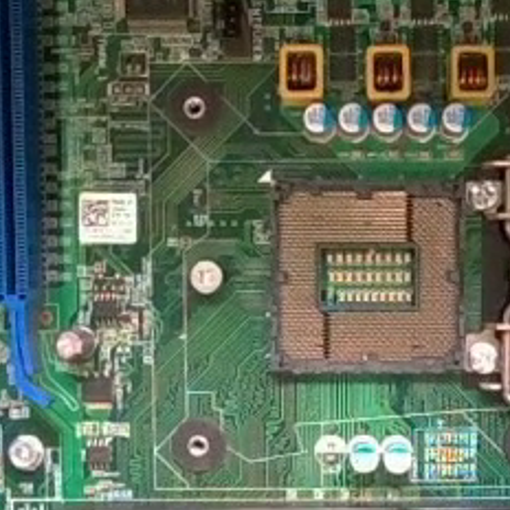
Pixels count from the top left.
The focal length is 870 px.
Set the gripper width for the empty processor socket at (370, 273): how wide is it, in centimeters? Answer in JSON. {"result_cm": 4.1}
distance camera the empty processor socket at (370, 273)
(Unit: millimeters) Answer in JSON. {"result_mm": 194}
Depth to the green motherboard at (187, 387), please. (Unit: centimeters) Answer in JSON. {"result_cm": 19.7}
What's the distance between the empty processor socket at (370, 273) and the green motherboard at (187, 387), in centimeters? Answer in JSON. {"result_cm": 4.9}
